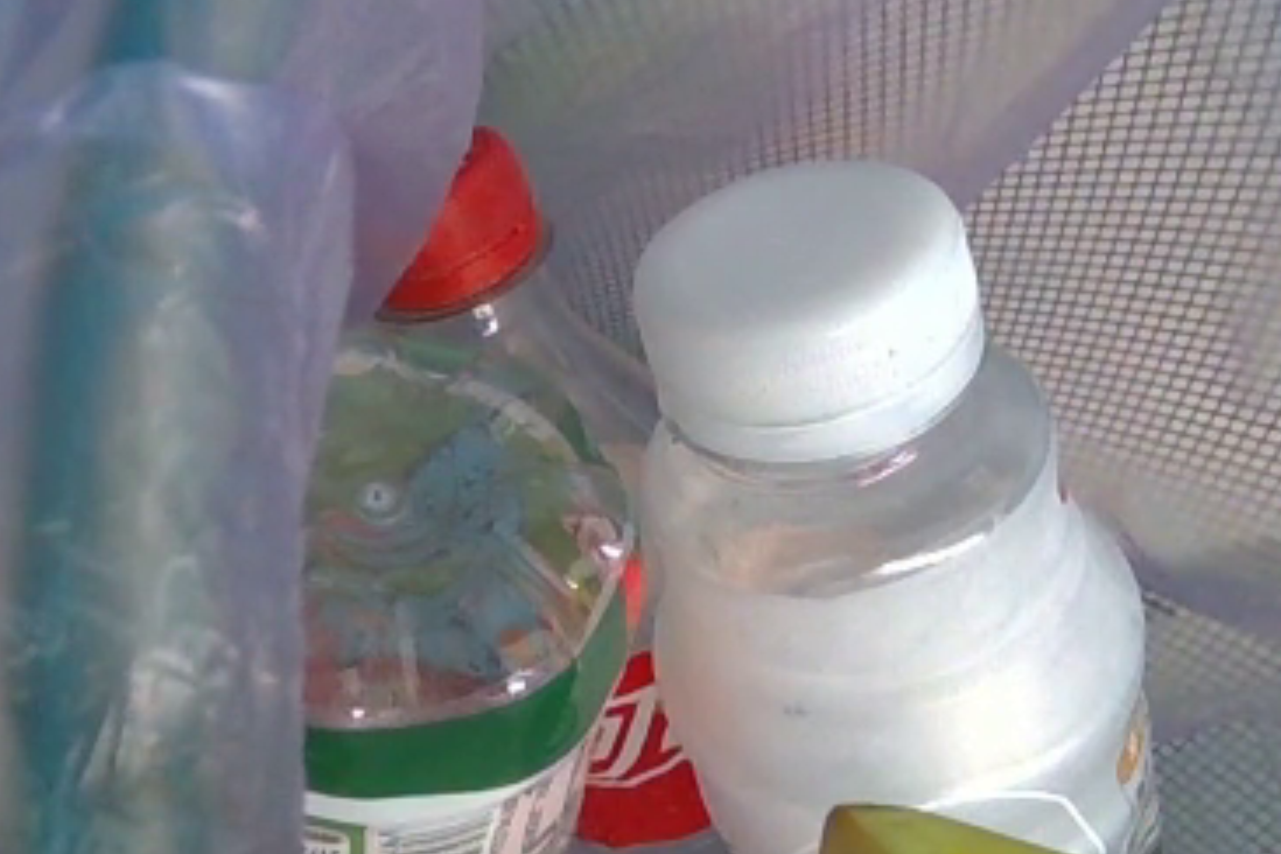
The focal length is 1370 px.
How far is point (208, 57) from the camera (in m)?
0.062
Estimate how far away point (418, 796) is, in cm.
14.9
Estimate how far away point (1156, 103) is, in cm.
20.9
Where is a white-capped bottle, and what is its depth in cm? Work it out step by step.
Position in the image: (866, 554)
Opposite edges: (657, 660), (1055, 468)
Apparent size = sqrt((1055 - 657)^2 + (660 - 468)^2) = 442 px
True size: about 5.6 cm
Depth = focal length * true size / apparent size = 1370 * 5.6 / 442 = 17.4 cm
